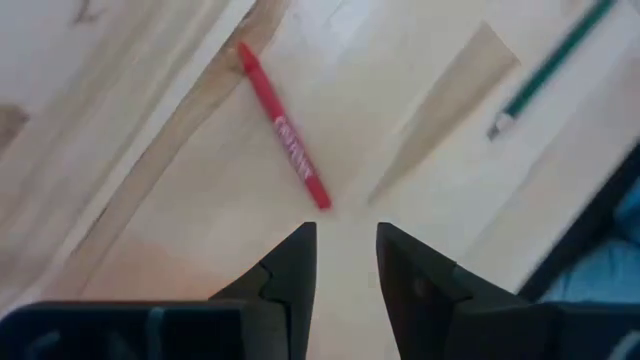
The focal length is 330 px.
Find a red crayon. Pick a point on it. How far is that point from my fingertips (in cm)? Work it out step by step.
Where the fingertips would meet: pixel (352, 239), depth ≈ 11.0 cm
Red crayon: pixel (283, 139), depth ≈ 16.3 cm
Ahead = object depth - fingertip depth = 16.3 - 11.0 = 5.3 cm
Right of the fingertips ≈ -3.0 cm
Down from the fingertips ≈ -4.1 cm
Total distance = sqrt(ahead^2 + right^2 + down^2) = sqrt(5.3^2 + (-3.0)^2 + (-4.1)^2) = 7.3 cm
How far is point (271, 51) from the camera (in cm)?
15.6
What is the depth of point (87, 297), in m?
0.16
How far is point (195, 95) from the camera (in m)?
0.15
